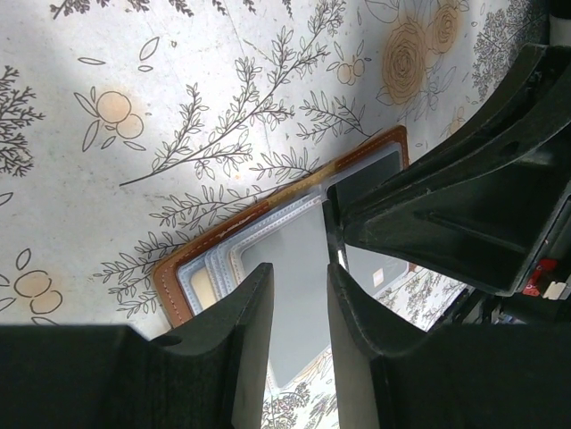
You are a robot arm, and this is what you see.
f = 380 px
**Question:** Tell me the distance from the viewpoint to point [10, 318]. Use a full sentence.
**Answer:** The estimated depth of point [10, 318] from the camera is 12.3 centimeters.

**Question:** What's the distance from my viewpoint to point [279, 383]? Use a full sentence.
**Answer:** The distance from the camera to point [279, 383] is 21.5 centimeters.

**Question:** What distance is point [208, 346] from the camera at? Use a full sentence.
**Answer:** The camera depth at point [208, 346] is 6.7 centimeters.

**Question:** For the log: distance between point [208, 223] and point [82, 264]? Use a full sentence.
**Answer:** Point [208, 223] and point [82, 264] sit about 4.7 centimeters from each other.

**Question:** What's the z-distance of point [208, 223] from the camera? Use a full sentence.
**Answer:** The distance from the camera to point [208, 223] comes out to 15.8 centimeters.

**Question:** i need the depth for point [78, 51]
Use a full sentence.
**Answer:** Along the camera's viewing axis, point [78, 51] is 11.3 centimeters out.

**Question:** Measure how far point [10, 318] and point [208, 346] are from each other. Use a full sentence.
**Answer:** The distance from point [10, 318] to point [208, 346] is 9.1 centimeters.

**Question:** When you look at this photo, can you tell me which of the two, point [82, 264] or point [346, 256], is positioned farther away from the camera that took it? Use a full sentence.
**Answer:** Of the two, point [82, 264] and point [346, 256], the farther is point [346, 256].

